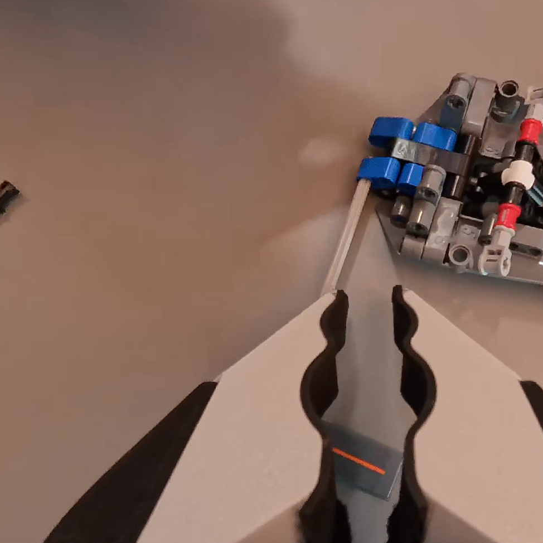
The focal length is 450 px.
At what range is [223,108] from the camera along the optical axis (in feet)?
0.62

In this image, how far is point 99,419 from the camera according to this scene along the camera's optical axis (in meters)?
0.16

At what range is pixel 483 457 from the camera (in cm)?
6.7

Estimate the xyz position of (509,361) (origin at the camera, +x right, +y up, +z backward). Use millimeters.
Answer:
(86, -33, -146)

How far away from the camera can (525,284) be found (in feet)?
0.50

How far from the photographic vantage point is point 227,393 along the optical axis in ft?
0.30

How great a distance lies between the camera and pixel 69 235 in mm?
181

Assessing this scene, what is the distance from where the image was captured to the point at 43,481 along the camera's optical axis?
15.6cm

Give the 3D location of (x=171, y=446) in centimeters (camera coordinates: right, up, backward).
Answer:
(-1.7, -3.2, -8.1)

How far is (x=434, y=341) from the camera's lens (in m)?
0.10

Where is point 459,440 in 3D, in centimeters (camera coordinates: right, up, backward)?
(3.3, -3.0, -7.1)

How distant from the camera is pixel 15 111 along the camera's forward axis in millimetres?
198
